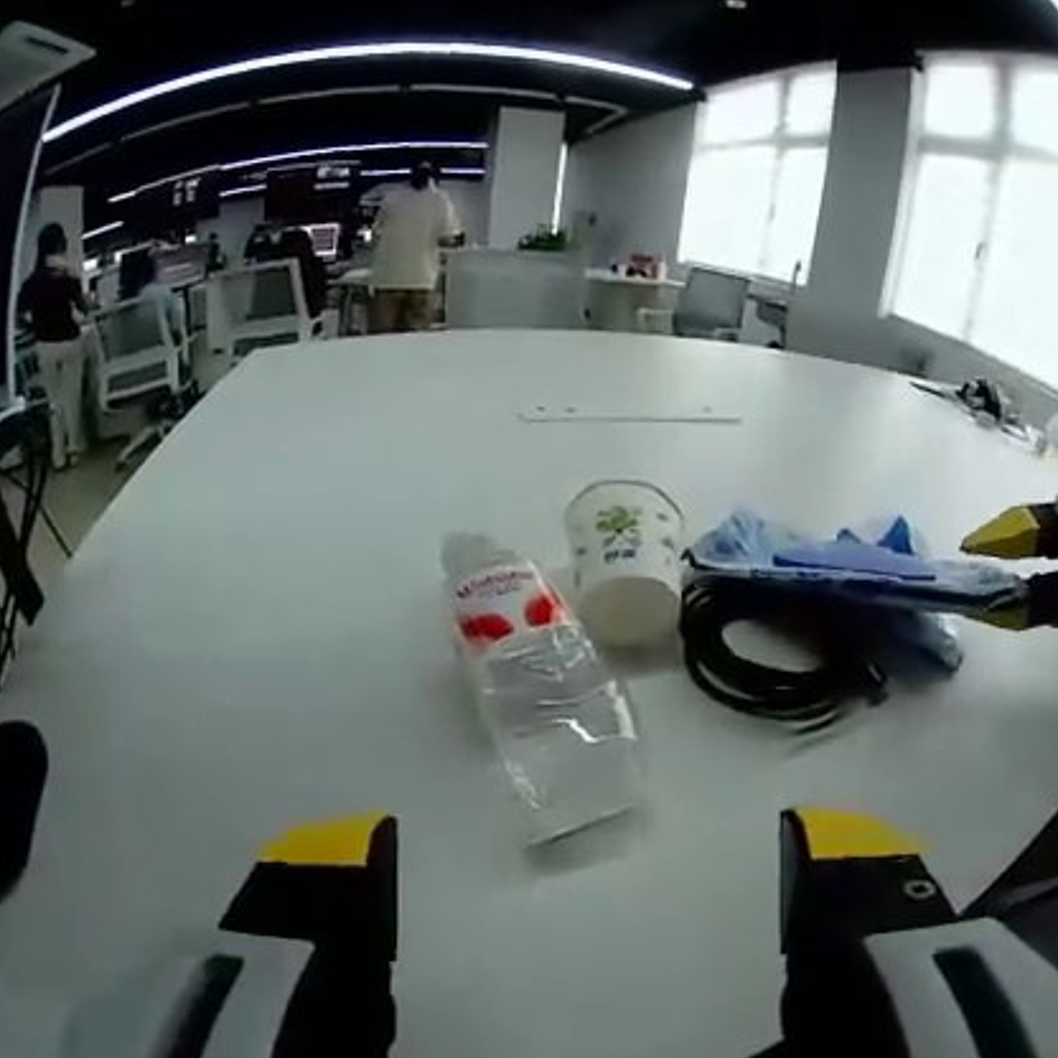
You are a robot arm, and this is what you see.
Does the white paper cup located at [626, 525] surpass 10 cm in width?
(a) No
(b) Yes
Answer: a
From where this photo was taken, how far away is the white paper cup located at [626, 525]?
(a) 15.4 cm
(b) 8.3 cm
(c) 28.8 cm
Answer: c
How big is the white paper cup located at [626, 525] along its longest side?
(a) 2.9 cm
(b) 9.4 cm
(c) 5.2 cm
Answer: b
